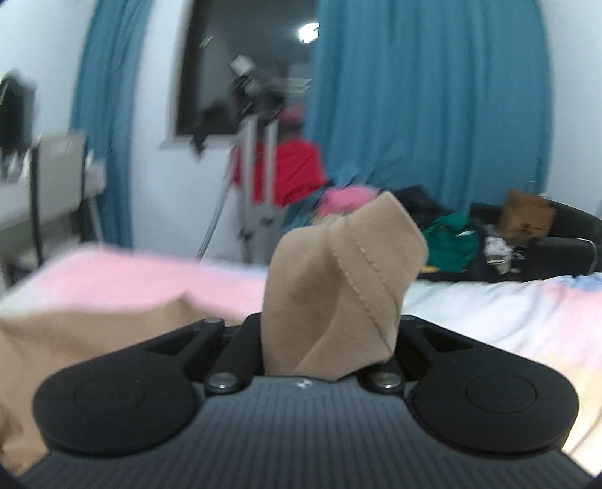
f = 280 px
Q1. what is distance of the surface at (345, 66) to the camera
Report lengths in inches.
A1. 44.7 inches

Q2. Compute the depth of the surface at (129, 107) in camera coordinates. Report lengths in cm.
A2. 124.4 centimetres

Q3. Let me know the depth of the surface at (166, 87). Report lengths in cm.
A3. 126.7 centimetres

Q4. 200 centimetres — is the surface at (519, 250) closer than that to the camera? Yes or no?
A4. Yes

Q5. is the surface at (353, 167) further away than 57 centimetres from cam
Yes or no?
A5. Yes

